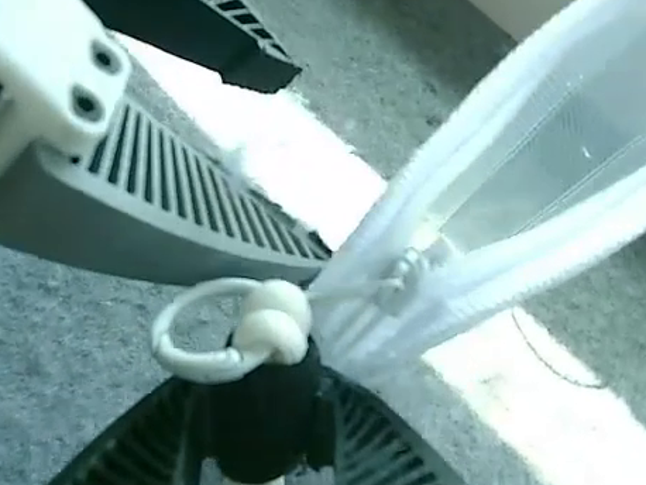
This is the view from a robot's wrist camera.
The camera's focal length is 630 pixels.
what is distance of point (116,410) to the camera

264 millimetres

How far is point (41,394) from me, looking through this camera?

257 millimetres

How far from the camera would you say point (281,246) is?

123 millimetres

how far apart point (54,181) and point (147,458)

44 millimetres

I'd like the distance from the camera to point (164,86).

355 millimetres

